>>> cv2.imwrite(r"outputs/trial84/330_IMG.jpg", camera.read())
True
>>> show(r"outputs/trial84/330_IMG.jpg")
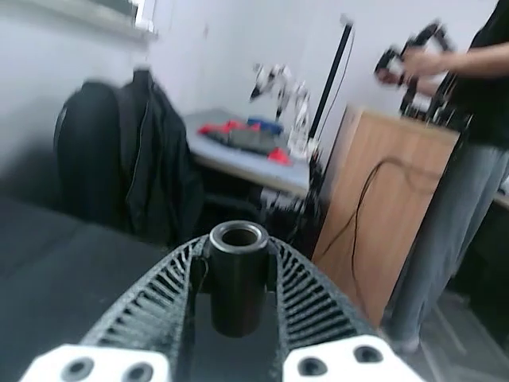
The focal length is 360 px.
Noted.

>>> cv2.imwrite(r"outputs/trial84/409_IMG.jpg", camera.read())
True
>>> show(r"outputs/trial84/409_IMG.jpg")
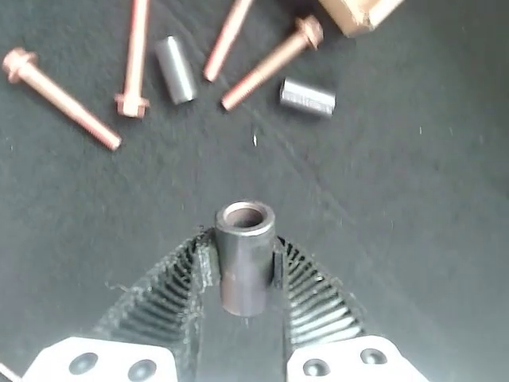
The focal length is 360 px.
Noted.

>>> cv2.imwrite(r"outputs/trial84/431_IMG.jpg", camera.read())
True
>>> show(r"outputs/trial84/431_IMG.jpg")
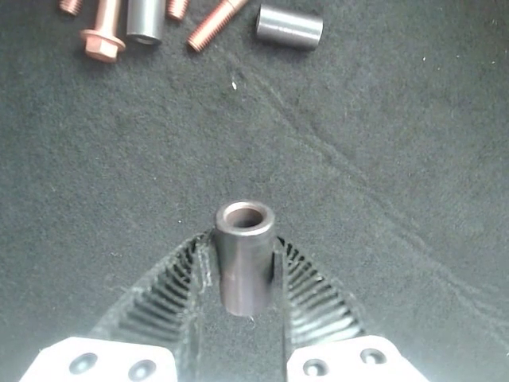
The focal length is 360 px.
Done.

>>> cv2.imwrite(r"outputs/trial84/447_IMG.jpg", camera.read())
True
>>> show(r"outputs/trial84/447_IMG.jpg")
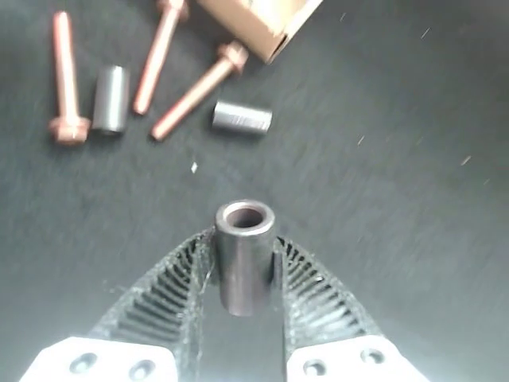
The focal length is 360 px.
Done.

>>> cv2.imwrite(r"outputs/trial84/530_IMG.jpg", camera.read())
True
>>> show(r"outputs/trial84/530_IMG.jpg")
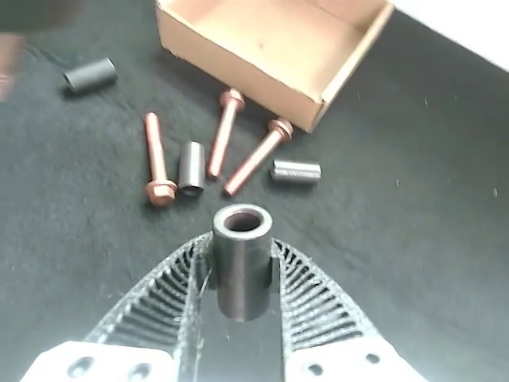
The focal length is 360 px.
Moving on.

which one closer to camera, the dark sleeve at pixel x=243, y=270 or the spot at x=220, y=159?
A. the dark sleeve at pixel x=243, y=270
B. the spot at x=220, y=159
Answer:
A. the dark sleeve at pixel x=243, y=270
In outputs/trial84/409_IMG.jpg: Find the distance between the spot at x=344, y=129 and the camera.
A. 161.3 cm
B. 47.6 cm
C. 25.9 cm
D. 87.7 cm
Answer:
C. 25.9 cm
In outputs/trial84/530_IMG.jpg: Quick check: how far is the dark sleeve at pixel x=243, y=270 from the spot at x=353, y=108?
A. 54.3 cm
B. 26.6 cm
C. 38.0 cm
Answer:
B. 26.6 cm
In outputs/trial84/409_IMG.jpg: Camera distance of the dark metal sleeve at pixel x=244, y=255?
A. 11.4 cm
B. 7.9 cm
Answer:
A. 11.4 cm
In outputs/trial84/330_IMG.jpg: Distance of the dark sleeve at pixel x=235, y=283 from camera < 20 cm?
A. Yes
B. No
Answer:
A. Yes
